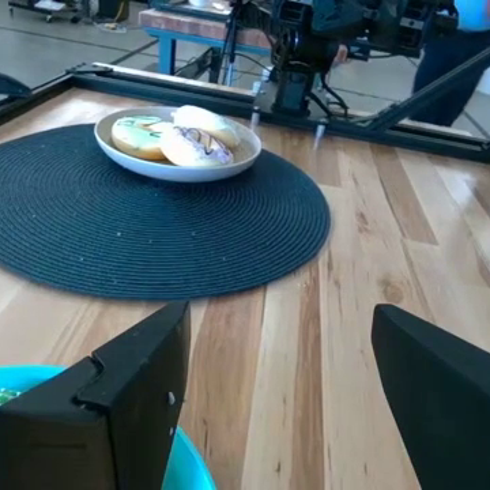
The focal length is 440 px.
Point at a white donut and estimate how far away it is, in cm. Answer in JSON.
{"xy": [191, 116], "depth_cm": 54.5}
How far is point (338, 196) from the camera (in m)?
0.539
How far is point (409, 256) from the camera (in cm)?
44.8
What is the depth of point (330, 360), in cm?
31.1
